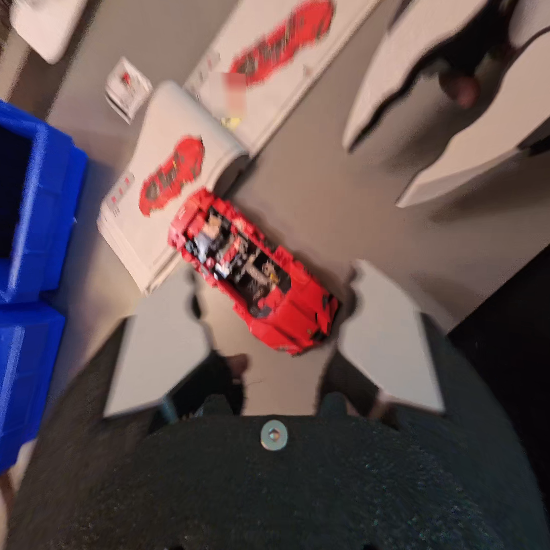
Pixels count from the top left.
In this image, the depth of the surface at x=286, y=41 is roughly 22 centimeters.
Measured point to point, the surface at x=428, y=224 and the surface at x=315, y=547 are 19 centimeters apart.
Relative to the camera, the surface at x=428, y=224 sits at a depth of 17 centimeters.
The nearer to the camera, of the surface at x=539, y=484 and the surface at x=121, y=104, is the surface at x=539, y=484.
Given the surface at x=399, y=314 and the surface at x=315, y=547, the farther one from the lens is the surface at x=399, y=314.
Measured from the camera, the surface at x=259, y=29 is 23 centimeters away.
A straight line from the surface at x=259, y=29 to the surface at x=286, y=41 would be 4 centimeters long.
